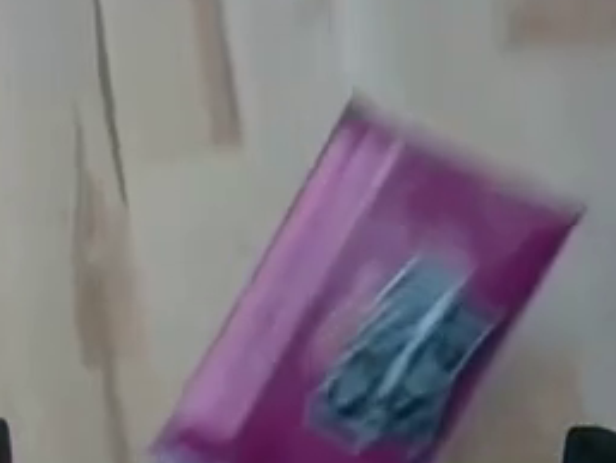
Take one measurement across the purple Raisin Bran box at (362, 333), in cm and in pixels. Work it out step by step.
True size ≈ 4.0 cm
Endpoints: (258, 272), (471, 396)
Size in the image = √((471 - 258)² + (396 - 272)²) = 246 px
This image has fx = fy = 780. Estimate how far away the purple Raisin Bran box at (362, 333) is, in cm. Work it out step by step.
Depth = focal length · true size / size in the image = 780 · 4.0 / 246 = 12.7 cm
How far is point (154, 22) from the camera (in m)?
0.272
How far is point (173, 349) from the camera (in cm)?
25.9
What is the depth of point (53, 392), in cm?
26.7
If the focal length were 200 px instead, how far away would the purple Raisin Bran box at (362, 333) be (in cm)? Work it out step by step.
Depth = focal length · true size / size in the image = 200 · 4.0 / 246 = 3.3 cm
